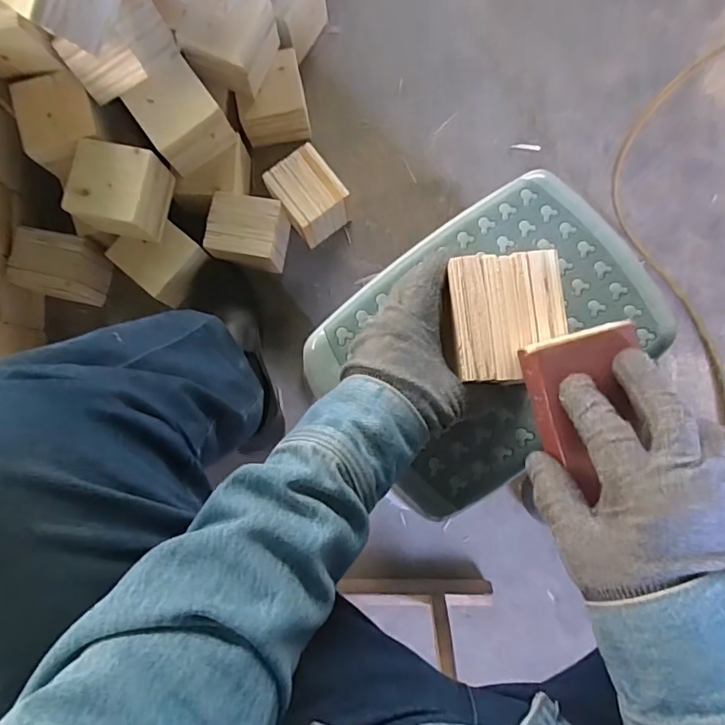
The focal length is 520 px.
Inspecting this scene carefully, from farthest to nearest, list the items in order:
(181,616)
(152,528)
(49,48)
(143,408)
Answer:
(49,48), (143,408), (152,528), (181,616)

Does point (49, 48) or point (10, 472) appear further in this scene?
point (49, 48)

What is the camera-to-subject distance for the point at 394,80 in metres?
0.825

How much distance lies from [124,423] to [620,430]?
0.308 meters

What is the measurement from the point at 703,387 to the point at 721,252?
0.682 feet

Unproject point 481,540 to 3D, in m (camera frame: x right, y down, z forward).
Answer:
(0.169, 0.253, 0.743)

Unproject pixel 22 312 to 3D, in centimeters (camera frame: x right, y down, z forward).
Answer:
(-51.0, -7.5, 78.4)

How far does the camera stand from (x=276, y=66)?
75.4 centimetres

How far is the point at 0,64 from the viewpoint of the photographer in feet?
2.210

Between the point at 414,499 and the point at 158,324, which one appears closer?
the point at 414,499

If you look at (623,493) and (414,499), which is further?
(414,499)

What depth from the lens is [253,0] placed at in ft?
2.223

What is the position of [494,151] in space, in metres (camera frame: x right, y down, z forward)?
(0.202, -0.324, 0.803)

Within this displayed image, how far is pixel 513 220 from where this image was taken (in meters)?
0.484

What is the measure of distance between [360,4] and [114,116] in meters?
0.428

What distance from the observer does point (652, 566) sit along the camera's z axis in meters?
0.272

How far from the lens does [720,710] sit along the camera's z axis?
25.1 centimetres

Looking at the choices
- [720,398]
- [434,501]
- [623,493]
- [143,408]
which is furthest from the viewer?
[720,398]

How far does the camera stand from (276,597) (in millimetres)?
283

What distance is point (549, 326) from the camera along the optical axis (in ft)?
1.249

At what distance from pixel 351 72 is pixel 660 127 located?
1.578ft

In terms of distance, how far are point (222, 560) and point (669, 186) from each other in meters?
0.831

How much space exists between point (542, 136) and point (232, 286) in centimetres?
53.1
